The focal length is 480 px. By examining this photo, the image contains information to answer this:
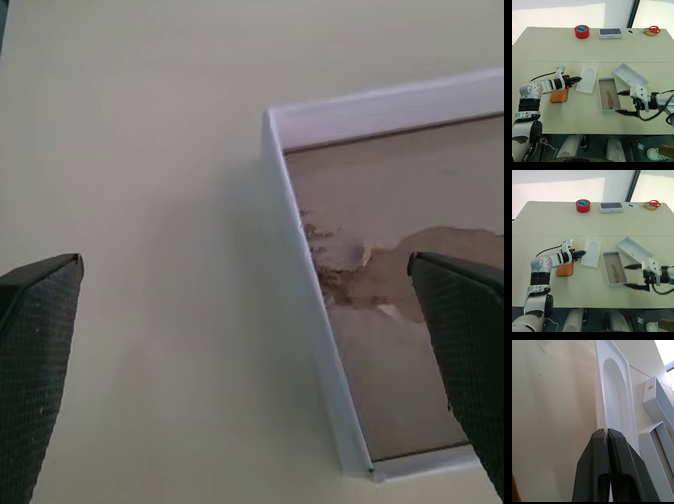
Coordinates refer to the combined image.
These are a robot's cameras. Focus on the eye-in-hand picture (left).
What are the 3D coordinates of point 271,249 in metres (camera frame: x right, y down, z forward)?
(0.006, -0.001, 0.141)

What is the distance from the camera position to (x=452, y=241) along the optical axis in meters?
0.144

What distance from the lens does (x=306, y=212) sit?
0.146 m

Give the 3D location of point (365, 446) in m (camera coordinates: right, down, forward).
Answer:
(0.025, 0.043, 0.109)

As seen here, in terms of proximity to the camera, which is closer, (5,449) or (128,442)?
(5,449)

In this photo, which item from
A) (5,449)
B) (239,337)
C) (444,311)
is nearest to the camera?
(5,449)

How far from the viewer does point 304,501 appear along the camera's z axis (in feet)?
0.362

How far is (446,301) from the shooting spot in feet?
0.302

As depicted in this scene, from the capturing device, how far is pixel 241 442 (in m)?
0.117

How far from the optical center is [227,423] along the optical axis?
0.390ft

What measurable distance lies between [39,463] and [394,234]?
11.0cm

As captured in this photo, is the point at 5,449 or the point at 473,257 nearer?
the point at 5,449

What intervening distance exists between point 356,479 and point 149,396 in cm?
5.2

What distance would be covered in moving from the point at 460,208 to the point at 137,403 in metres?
0.108

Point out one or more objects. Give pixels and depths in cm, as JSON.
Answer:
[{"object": "white box", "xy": [334, 311], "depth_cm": 13.4}]

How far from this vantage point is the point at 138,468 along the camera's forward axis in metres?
0.107

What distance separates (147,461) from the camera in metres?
0.109

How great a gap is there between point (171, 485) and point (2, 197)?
102mm
